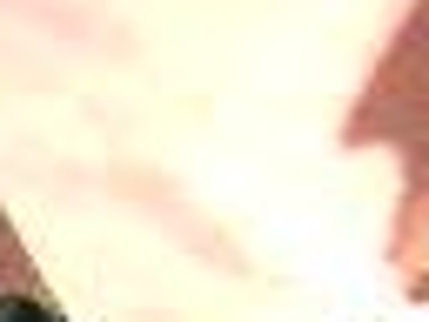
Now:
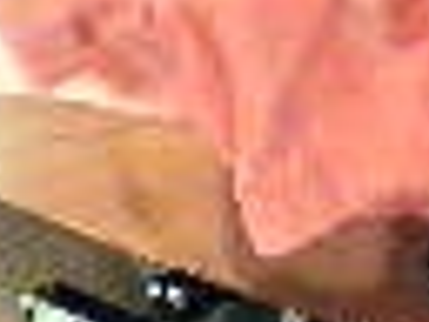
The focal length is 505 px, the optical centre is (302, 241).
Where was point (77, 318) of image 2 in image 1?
out of view
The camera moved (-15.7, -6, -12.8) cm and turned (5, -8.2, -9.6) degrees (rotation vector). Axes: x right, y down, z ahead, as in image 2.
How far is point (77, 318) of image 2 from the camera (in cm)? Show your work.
Same point in image 1: out of view, so can't triangulate
Depth: about 51.6 cm
